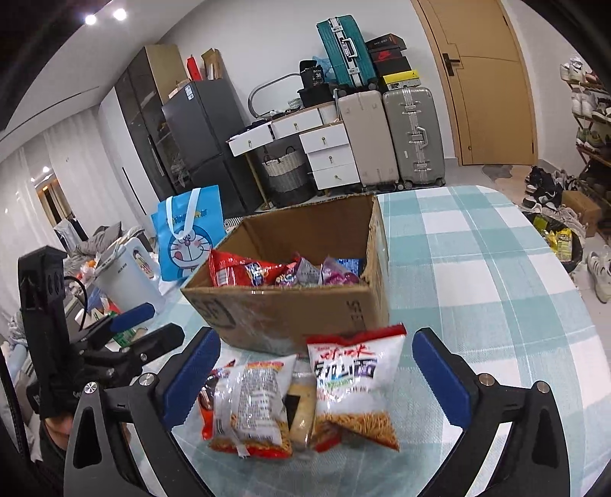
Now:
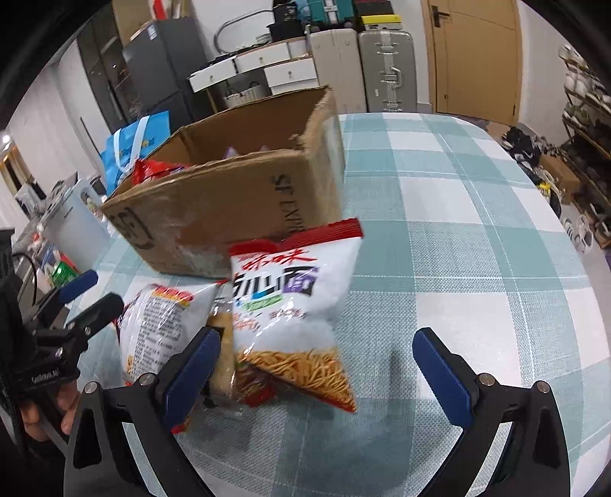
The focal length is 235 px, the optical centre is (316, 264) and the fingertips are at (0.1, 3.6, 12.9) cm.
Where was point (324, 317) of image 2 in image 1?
[381, 391]
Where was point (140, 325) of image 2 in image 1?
[240, 389]
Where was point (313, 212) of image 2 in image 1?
[373, 321]
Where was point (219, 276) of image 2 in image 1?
[290, 355]
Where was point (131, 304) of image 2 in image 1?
[226, 374]
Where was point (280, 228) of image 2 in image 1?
[347, 329]
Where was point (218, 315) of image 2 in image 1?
[294, 387]
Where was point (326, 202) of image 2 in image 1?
[381, 309]
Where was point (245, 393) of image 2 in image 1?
[318, 441]
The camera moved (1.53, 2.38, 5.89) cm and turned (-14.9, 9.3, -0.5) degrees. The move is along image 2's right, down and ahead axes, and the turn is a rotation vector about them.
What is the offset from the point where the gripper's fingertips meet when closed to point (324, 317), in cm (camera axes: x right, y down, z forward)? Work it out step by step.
In image 1: (381, 391)
Lens distortion: too large to triangulate
Depth ≈ 10.5 cm
Right of the camera = (x - centre x) × depth / focal length = (324 - 316) × 10.5 / 235 = 0.4 cm
Down from the camera = (y - centre y) × depth / focal length = (317 - 264) × 10.5 / 235 = 2.4 cm
Offset = (right, down, depth) - fingertips = (0.4, 2.4, 10.5) - (0.1, 3.6, 12.9) = (0.3, -1.2, -2.4) cm
Between the fingers? maybe
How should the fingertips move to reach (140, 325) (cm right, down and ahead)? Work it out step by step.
In image 1: (240, 389)
Lens distortion: too large to triangulate
Depth ≈ 11.0 cm
Right of the camera ≈ -10.8 cm
Down from the camera ≈ 3.8 cm
Offset = (right, down, depth) - fingertips = (-10.8, 3.8, 11.0) - (0.1, 3.6, 12.9) = (-10.9, 0.2, -1.9) cm
Between the fingers? no
